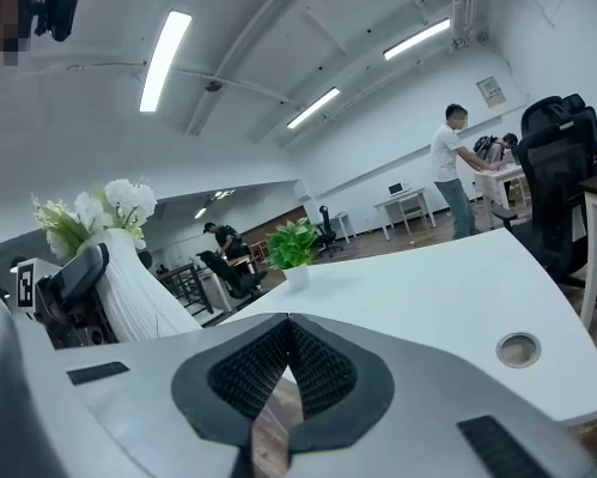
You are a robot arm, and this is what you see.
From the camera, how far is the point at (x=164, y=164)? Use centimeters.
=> 260
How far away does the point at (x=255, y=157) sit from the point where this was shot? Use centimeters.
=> 401
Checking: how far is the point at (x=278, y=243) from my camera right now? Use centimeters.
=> 67
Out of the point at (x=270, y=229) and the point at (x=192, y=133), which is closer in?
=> point at (x=192, y=133)
